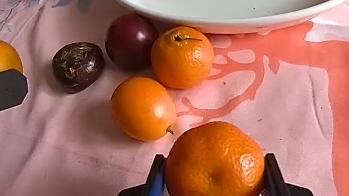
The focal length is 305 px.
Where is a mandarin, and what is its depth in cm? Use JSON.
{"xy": [214, 168], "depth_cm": 10.1}
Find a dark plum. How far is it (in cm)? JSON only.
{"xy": [131, 33], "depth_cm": 19.8}
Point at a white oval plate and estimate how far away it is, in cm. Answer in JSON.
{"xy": [235, 1], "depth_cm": 24.3}
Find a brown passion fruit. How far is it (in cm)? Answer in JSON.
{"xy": [78, 66], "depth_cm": 20.1}
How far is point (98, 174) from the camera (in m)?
0.169
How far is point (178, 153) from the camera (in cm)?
10.7
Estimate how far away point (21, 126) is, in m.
0.196
